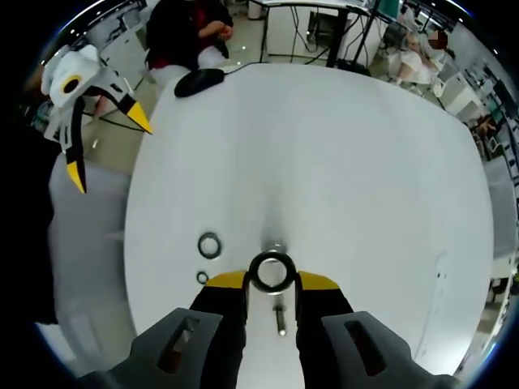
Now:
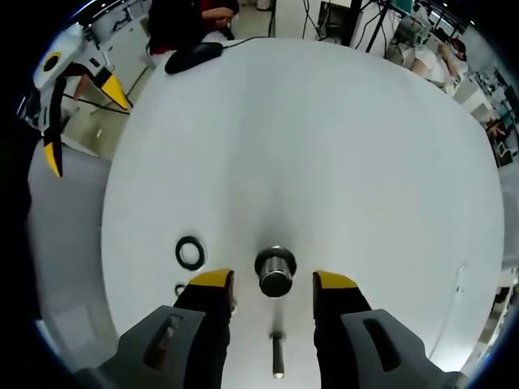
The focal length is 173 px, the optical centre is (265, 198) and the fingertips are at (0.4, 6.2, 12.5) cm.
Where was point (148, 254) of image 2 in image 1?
[171, 251]
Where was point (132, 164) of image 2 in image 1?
[152, 177]
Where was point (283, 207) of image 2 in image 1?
[279, 209]
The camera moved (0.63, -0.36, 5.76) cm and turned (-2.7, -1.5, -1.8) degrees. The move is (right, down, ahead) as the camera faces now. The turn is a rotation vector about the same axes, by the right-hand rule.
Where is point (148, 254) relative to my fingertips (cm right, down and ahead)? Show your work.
In image 1: (171, 251)
Lens distortion: too large to triangulate
Depth by eye ≈ 15.7 cm
Right of the camera ≈ -13.4 cm
Down from the camera ≈ 6.5 cm
Offset = (right, down, depth) - fingertips = (-13.4, 6.5, 15.7) - (0.4, 6.2, 12.5) = (-13.8, 0.3, 3.2) cm
If I closed now, would that point be between the fingertips? no
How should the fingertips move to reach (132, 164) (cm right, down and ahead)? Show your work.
In image 1: (152, 177)
Lens distortion: too large to triangulate
Depth by eye ≈ 18.3 cm
Right of the camera ≈ -18.3 cm
Down from the camera ≈ -4.7 cm
Offset = (right, down, depth) - fingertips = (-18.3, -4.7, 18.3) - (0.4, 6.2, 12.5) = (-18.7, -10.9, 5.8) cm
If I closed now, would that point be between the fingertips? no
